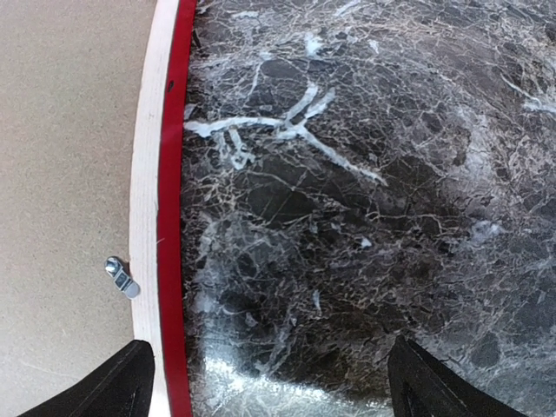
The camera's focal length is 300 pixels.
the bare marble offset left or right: right by 4.1 centimeters
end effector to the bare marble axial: 5.1 centimeters
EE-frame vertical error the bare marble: up by 4.4 centimeters
